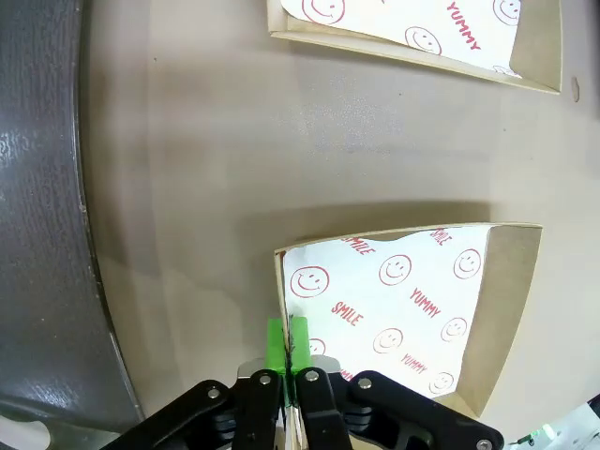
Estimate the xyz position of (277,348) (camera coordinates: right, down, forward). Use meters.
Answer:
(-0.006, 0.044, 0.123)

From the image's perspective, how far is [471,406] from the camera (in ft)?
0.627

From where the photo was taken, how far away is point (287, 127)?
138 mm

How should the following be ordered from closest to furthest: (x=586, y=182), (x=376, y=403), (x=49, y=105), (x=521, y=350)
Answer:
(x=376, y=403) → (x=49, y=105) → (x=586, y=182) → (x=521, y=350)

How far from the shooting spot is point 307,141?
5.54 inches

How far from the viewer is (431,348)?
0.191 m

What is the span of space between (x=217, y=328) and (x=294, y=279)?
4.8 cm

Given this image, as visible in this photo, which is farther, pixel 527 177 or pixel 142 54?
pixel 527 177

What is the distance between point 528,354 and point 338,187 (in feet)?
0.729

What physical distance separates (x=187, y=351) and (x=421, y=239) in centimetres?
13.5

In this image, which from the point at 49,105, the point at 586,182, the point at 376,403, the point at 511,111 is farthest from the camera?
the point at 586,182

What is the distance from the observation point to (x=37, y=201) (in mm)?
124

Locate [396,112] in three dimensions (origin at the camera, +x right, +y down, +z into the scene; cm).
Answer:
(4.6, -5.3, 14.1)

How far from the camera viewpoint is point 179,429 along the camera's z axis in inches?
2.98

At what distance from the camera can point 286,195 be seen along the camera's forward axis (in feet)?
0.485

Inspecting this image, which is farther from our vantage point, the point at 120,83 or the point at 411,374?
the point at 411,374

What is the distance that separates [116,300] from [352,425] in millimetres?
126

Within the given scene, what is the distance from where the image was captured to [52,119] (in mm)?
114

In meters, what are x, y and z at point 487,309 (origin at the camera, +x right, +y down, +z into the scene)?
(0.117, 0.047, 0.179)

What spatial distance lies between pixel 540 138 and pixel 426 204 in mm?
88

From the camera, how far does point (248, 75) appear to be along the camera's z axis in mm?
128

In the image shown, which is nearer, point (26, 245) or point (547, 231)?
point (26, 245)

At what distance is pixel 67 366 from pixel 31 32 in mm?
177
